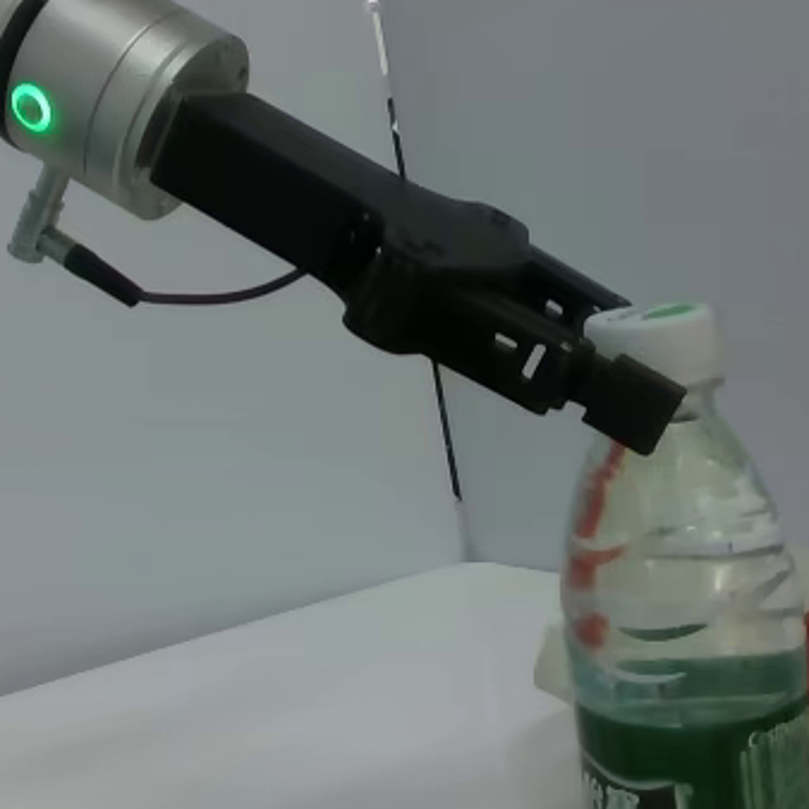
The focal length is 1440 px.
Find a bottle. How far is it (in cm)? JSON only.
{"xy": [683, 609], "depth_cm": 35.5}
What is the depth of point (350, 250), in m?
0.381
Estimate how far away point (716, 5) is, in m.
0.705
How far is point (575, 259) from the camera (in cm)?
82.7
